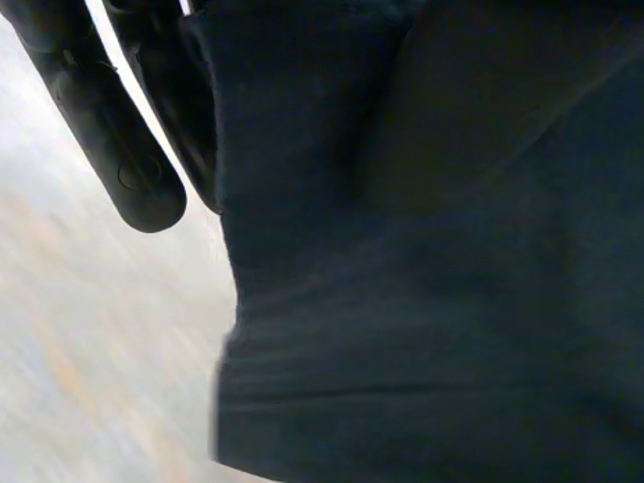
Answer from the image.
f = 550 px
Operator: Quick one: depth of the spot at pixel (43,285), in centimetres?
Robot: 52.3
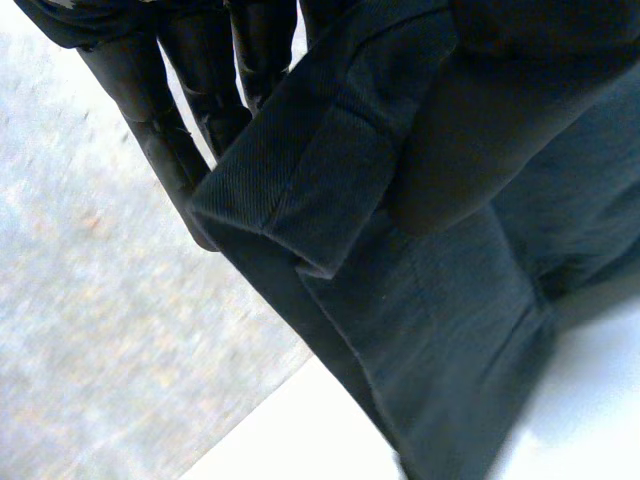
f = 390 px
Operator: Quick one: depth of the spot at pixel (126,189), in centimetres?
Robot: 59.9
